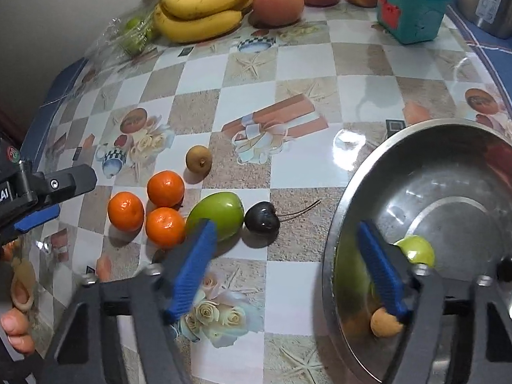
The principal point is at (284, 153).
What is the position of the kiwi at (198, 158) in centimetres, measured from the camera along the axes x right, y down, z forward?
-7.8, -0.2, 20.6
